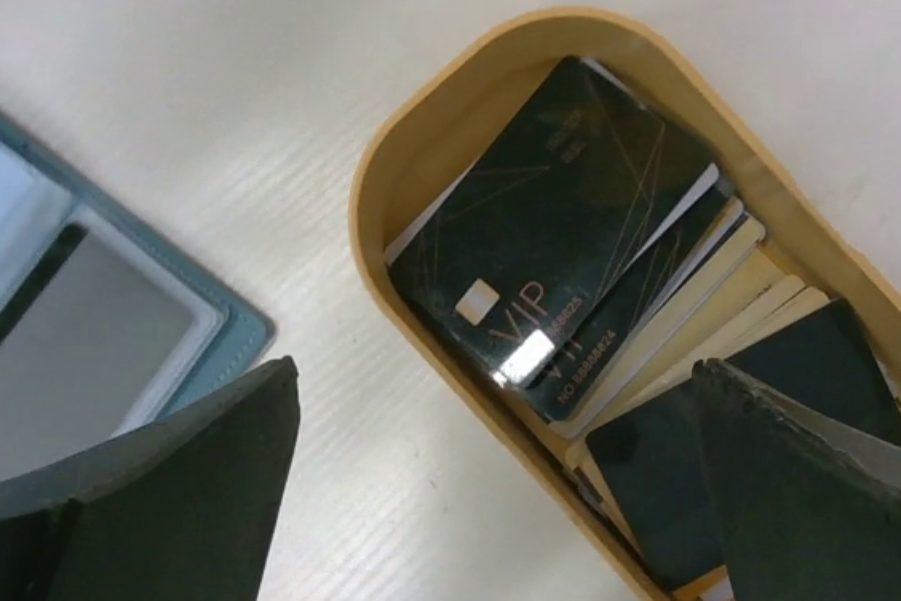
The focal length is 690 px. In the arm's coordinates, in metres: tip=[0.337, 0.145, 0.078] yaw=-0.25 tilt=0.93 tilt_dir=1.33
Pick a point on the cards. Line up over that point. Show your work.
Cards: pixel (551, 251)
Spot straight below the gripper: (495, 360)
Gap right in the image ≈ 0.016 m
Gap up in the image ≈ 0.031 m
Image right, in the arm's axes = (cos(yaw), sin(yaw)) = (cos(-0.25), sin(-0.25)) = (0.969, -0.247)
Image up, in the arm's axes = (-sin(yaw), cos(yaw)) = (0.247, 0.969)
Move = gap right * image right + gap up * image up = 0.016 * (0.969, -0.247) + 0.031 * (0.247, 0.969) = (0.023, 0.026) m
Goal = tip + move = (0.337, 0.145) + (0.023, 0.026) = (0.360, 0.171) m
Length of the move = sqrt(0.023^2 + 0.026^2) = 0.035 m
Already lined up (within 0.02 m)? 0.035 >= 0.02, so no
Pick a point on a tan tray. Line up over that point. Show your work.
Tan tray: pixel (377, 179)
Spot straight below the gripper: (495, 360)
Gap right in the image ≈ -0.031 m
Gap up in the image ≈ 0.049 m
Image right, in the arm's axes = (cos(yaw), sin(yaw)) = (cos(-0.25), sin(-0.25)) = (0.969, -0.247)
Image up, in the arm's axes = (-sin(yaw), cos(yaw)) = (0.247, 0.969)
Move = gap right * image right + gap up * image up = -0.031 * (0.969, -0.247) + 0.049 * (0.247, 0.969) = (-0.018, 0.055) m
Goal = tip + move = (0.337, 0.145) + (-0.018, 0.055) = (0.319, 0.200) m
Length of the move = sqrt((-0.018)^2 + 0.055^2) = 0.058 m
Already lined up (within 0.02 m)? 0.058 >= 0.02, so no
